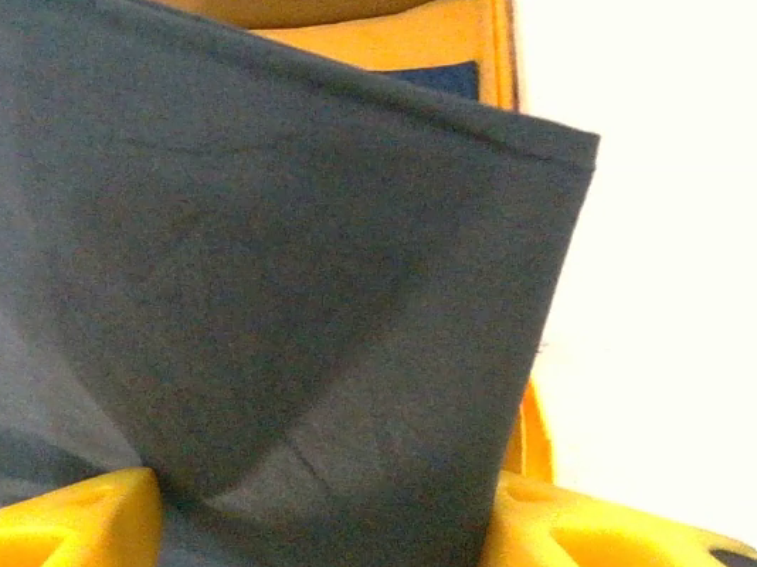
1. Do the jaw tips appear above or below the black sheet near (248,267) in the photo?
Below
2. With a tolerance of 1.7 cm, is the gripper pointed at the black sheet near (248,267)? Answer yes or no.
No
